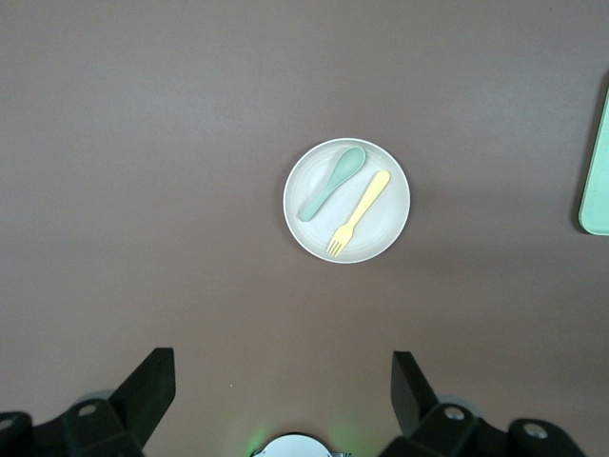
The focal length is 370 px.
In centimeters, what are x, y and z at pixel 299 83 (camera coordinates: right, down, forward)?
(-1.3, -23.0, 56.8)

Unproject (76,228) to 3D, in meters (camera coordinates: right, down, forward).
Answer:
(-0.399, -0.006, 0.632)

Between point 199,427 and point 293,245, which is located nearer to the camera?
point 293,245

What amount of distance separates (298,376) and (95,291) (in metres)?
0.398

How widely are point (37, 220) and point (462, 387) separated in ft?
2.665

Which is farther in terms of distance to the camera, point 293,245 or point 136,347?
point 136,347

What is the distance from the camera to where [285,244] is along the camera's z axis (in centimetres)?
62.7

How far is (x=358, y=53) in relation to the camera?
555 mm

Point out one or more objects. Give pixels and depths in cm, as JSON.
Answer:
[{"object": "spoon", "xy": [330, 184], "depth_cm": 58.5}, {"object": "fork", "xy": [359, 214], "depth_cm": 59.8}, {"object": "plate", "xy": [389, 228], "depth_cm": 60.2}]

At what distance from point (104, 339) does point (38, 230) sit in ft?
0.737

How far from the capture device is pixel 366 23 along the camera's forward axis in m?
0.545

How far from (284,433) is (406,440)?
2.334 ft

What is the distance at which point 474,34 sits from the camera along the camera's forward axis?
0.543 meters

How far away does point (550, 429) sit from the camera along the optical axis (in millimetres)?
97

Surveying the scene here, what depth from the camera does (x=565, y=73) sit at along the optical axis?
55.1cm

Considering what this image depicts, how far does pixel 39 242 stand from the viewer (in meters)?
0.639

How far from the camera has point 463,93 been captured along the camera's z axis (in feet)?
1.846

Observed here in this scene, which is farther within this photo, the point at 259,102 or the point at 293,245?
the point at 293,245
